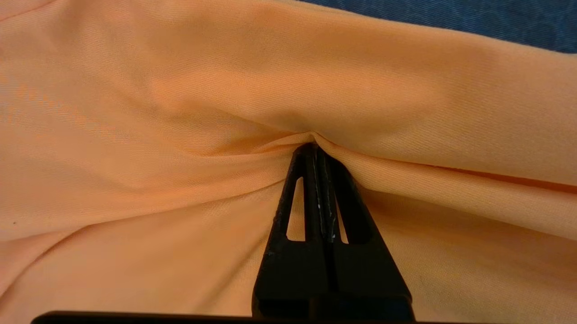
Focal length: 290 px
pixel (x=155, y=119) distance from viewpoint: 0.135 metres.
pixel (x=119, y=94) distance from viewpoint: 0.139 metres.
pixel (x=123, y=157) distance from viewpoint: 0.139 metres.
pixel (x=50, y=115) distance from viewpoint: 0.148 metres.
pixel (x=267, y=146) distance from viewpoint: 0.126 metres.
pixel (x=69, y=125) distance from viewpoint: 0.145 metres.
